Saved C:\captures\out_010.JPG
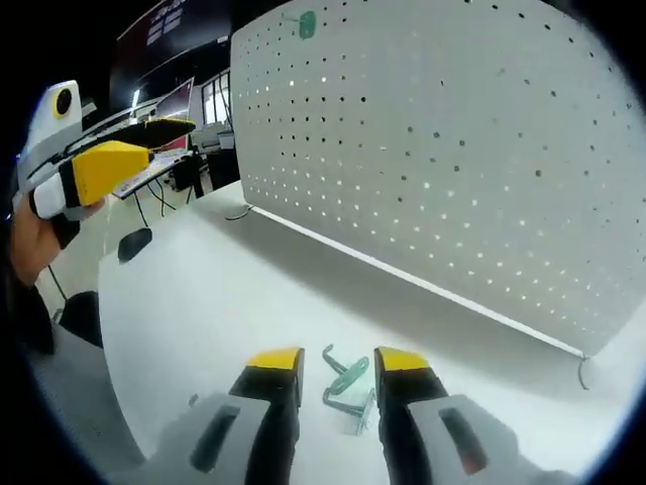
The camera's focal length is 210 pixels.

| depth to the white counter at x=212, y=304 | 223 millimetres |
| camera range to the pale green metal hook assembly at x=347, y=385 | 155 millimetres |
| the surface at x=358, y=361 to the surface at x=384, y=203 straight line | 165 millimetres |
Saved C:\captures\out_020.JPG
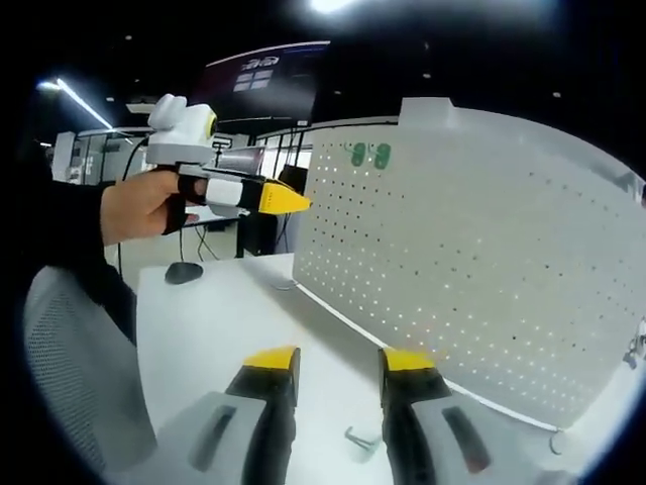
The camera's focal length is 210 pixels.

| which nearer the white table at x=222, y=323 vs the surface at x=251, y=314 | The white table at x=222, y=323 |
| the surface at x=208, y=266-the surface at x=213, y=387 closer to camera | The surface at x=213, y=387 |
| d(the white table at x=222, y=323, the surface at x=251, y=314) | 63 millimetres |
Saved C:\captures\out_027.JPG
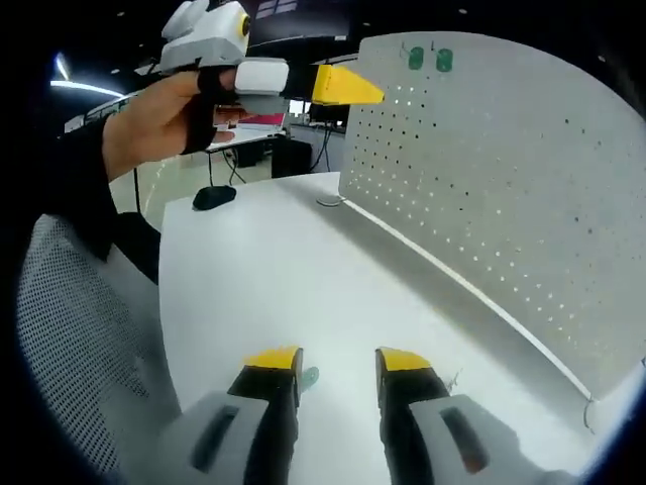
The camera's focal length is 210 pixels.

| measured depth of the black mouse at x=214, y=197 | 376 millimetres |
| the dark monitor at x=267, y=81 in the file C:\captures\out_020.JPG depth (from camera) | 532 millimetres |
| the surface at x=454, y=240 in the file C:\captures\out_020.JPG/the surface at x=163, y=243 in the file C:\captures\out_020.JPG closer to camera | The surface at x=454, y=240 in the file C:\captures\out_020.JPG |
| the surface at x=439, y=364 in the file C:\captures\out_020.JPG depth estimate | 273 millimetres |
